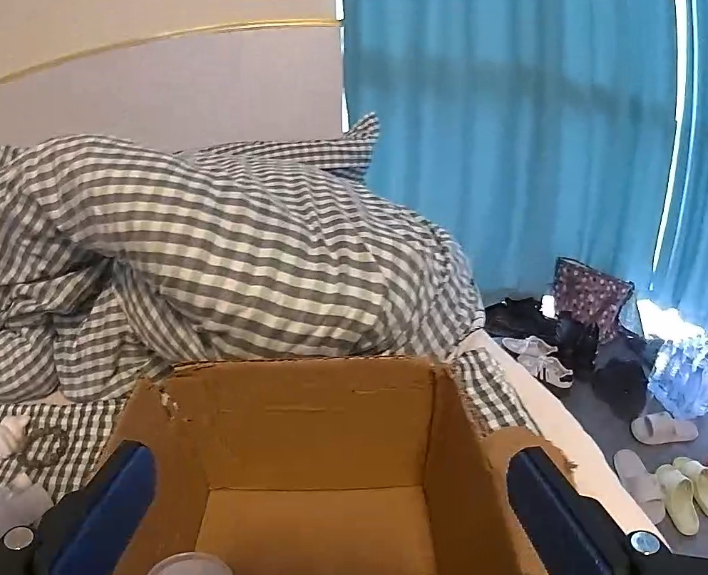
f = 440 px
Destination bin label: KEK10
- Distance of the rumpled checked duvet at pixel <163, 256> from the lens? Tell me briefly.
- It's about 13.6 inches away.
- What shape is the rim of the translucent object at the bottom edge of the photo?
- The visible part of its rim is rounded.
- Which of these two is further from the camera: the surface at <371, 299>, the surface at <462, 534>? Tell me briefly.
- My answer is the surface at <371, 299>.
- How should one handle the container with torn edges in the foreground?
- Support it from underneath and avoid pulling its torn edges.
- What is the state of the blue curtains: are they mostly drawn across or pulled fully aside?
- The blue curtains are mostly drawn across.
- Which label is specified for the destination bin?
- The destination bin label is KEK10.
